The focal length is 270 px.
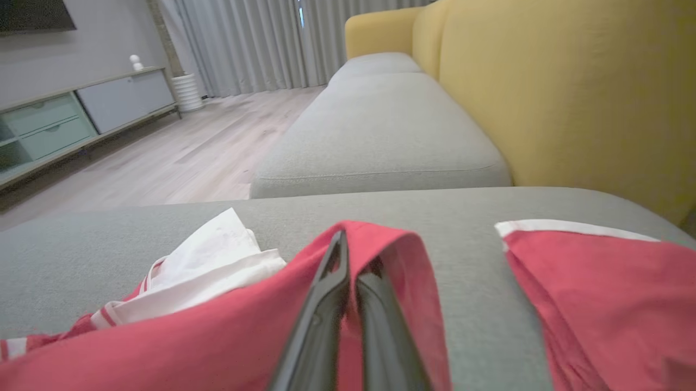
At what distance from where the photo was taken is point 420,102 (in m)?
0.811

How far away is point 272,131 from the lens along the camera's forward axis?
197.4cm

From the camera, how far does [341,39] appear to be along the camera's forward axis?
10.074 feet

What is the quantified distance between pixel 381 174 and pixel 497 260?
0.308m

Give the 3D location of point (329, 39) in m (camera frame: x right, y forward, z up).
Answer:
(-0.221, 3.085, 2.073)

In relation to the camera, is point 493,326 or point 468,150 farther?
point 468,150

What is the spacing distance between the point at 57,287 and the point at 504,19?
900 mm

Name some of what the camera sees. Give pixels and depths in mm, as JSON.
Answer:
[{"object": "yellow backrest", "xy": [570, 98], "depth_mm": 397}]

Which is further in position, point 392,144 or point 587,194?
point 392,144

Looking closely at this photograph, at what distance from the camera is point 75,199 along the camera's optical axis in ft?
4.626

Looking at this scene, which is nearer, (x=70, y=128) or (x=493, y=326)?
(x=493, y=326)

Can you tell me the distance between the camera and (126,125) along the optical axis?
2089 millimetres

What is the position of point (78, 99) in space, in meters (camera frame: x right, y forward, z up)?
(-1.836, 1.732, 0.806)

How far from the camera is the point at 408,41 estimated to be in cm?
223.4

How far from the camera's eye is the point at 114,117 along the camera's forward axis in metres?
1.984

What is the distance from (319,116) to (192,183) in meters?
0.948

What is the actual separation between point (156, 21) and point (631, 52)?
3684 mm

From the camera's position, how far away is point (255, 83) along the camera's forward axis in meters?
3.454
